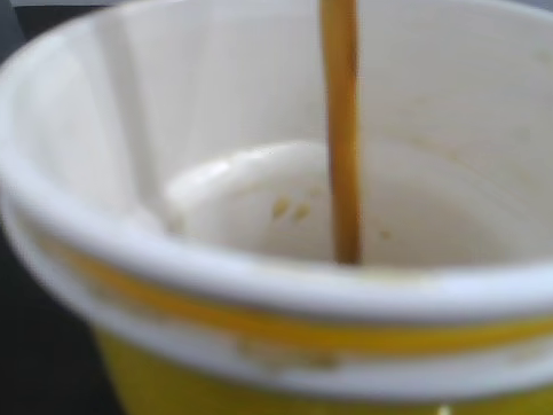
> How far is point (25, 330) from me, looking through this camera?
22.8 centimeters
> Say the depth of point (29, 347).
22.1 centimeters
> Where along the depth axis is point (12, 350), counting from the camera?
22.0 centimeters
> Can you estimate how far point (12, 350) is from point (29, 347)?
0.6 centimeters
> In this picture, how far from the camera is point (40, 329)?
22.8 centimeters
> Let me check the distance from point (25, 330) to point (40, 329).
0.5 centimeters
